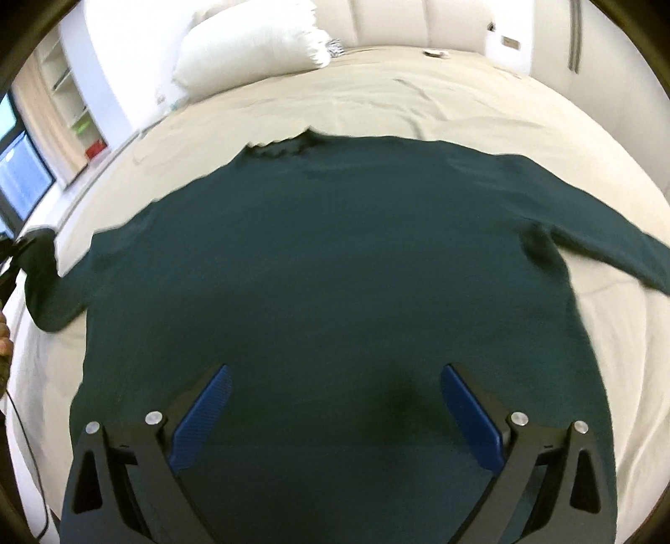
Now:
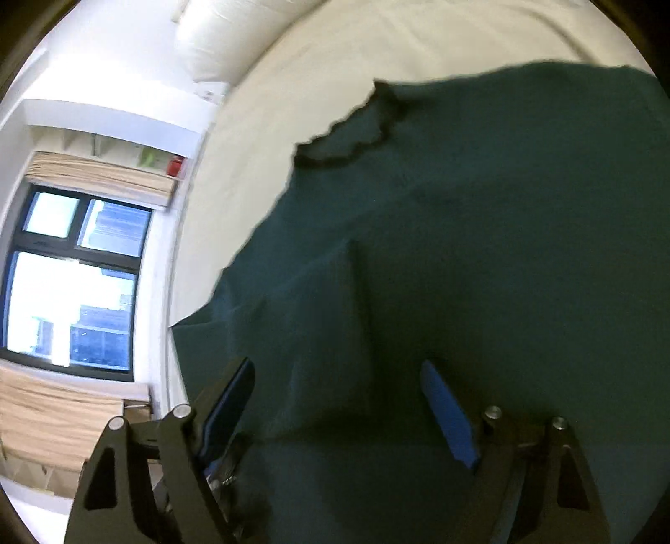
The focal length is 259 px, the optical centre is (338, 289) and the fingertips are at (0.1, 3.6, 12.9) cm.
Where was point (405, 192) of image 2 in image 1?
[298, 169]
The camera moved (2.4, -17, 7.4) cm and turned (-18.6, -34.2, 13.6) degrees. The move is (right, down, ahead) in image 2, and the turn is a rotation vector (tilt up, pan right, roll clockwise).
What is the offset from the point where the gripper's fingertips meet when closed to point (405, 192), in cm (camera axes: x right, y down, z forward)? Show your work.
Same point in image 1: (298, 169)
Lens distortion: too large to triangulate
Depth ≈ 13.4 cm
Right of the camera ≈ 3.7 cm
Down from the camera ≈ -5.4 cm
Offset = (right, down, depth) − fingertips = (3.7, -5.4, 13.4) − (0.1, 3.6, 12.9) = (3.6, -9.0, 0.5) cm
Is that point where the fingertips would close? no
